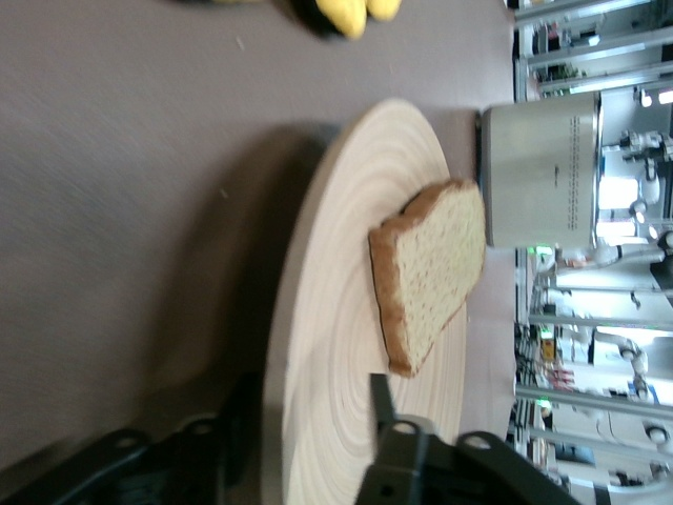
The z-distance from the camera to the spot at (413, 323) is 28.3 cm.
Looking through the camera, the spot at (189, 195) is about 15.4 cm away.
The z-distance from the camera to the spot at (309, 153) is 22.9 cm.
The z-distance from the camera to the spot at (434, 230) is 29.2 cm.
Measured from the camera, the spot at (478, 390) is 73.3 cm away.
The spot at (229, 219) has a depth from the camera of 17.3 cm.
